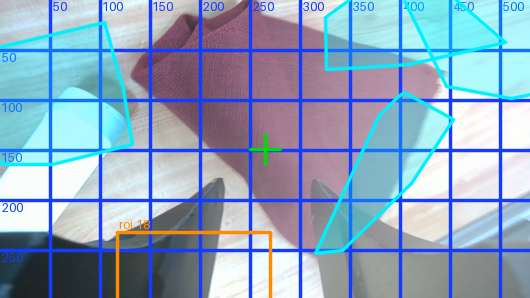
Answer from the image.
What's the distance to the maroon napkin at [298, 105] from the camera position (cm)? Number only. 17.6
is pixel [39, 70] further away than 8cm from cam Yes.
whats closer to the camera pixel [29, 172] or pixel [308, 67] pixel [29, 172]
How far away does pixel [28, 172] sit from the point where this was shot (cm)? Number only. 12.2
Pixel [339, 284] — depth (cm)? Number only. 9.0
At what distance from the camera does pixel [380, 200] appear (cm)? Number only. 24.6
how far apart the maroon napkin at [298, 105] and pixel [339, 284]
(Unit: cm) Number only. 11.4
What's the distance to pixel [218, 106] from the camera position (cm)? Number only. 14.1
